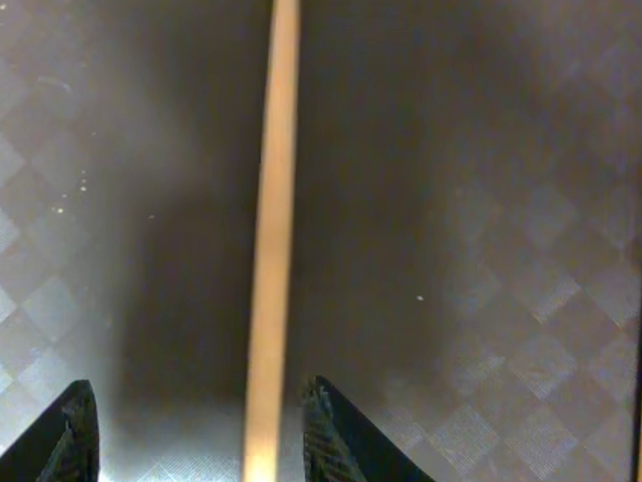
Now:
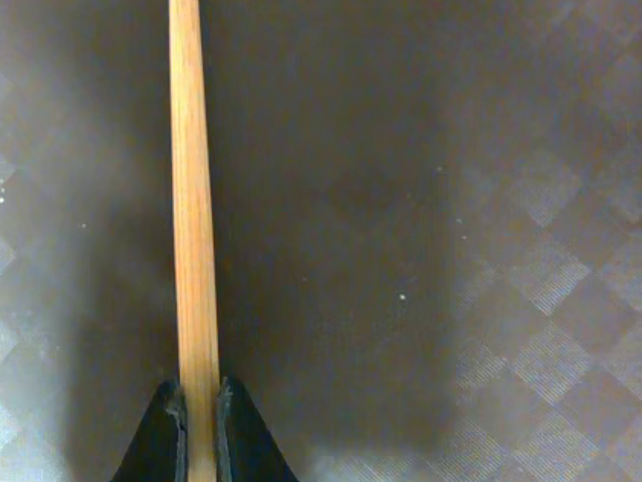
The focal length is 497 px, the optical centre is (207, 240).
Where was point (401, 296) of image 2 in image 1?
[419, 297]
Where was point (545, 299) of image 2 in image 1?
[540, 309]
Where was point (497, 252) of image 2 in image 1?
[503, 266]
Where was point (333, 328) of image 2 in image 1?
[358, 320]
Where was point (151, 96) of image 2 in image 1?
[218, 111]
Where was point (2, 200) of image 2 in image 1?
[83, 189]
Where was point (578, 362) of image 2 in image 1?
[565, 365]
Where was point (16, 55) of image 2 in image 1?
[104, 67]
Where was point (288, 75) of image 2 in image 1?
[336, 103]
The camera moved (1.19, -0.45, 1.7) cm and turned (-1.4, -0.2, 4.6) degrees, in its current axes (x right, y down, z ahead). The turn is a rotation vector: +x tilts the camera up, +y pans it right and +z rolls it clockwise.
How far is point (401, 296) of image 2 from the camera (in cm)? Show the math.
Match in image 1: (419, 297)
Lens distortion: small
Corrected for the turn = (419, 297) rotated by (1.4, 0.2, -4.6) degrees = (424, 268)
Shift in y = 268 − 296 = -28 px
Pixels from centre = 268 − 240 = 28 px
Depth = (focal length × move down − pixels from centre × move ahead) ÷ shift = (497 × (-0.45) − 28 × 1.7) ÷ (-28) = (-223.65 − 47.6) ÷ (-28) = -271.25 ÷ (-28) = 9.7 cm
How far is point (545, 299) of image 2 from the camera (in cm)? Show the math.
Match in image 1: (540, 309)
Lens distortion: small
Corrected for the turn = (540, 309) rotated by (1.4, 0.2, -4.6) degrees = (546, 270)
Shift in y = 270 − 299 = -29 px
Pixels from centre = 270 − 240 = 30 px
Depth = (focal length × move down − pixels from centre × move ahead) ÷ shift = (497 × (-0.45) − 30 × 1.7) ÷ (-29) = (-223.65 − 51) ÷ (-29) = -274.65 ÷ (-29) = 9.5 cm
